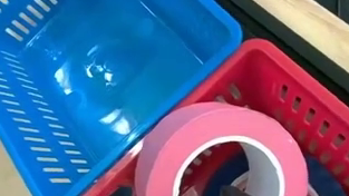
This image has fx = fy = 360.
<question>which of the spot at pixel (x=9, y=60) and the spot at pixel (x=60, y=140) does the camera see from farther away</question>
<answer>Looks like the spot at pixel (x=9, y=60).</answer>
<question>How far into the scene is the spot at pixel (x=167, y=75), counting from the camera? No need to be exact.</question>
<answer>I'd estimate 21 centimeters.</answer>
<question>Let me check the distance from the spot at pixel (x=322, y=70) to the spot at pixel (x=60, y=140). No need to be exact.</question>
<answer>About 14 centimeters.</answer>
